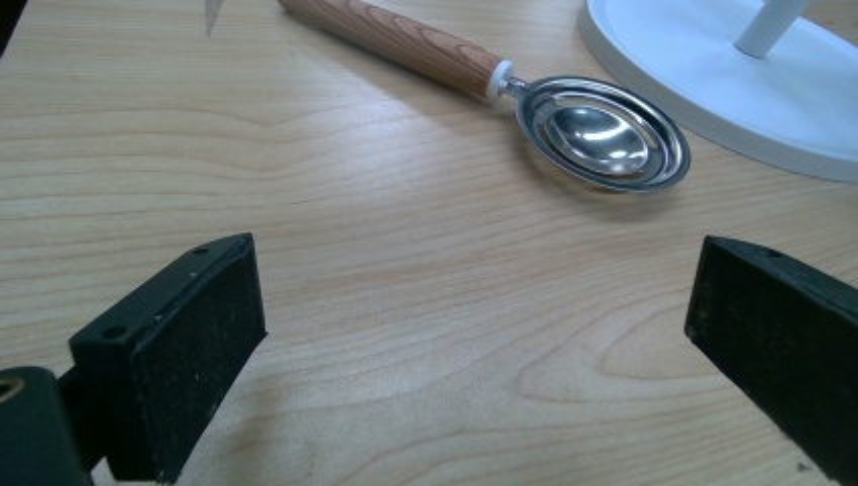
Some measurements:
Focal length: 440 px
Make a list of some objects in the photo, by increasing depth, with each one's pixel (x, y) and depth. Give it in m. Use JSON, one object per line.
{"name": "metal ladle", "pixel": [604, 134], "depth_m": 0.178}
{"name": "white round base", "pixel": [794, 108], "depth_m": 0.232}

